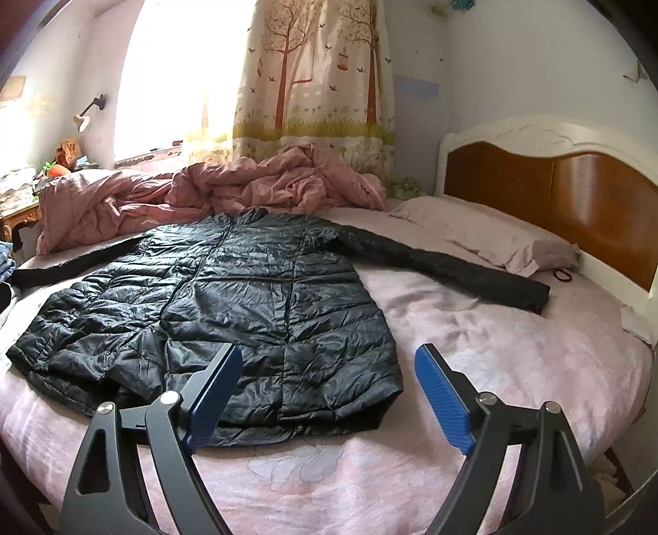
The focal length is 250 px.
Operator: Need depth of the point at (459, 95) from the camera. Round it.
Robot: 1.06 meters.
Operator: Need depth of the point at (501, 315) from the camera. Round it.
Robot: 0.31 meters.
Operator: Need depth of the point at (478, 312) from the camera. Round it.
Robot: 0.32 meters.
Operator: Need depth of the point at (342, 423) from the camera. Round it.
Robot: 0.17 meters.
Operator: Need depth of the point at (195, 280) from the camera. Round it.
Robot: 0.36 meters.
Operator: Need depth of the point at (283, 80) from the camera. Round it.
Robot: 1.10 meters.
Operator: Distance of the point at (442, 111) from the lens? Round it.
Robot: 1.20 meters.
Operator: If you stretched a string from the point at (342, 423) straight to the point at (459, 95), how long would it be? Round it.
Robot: 1.67 meters.
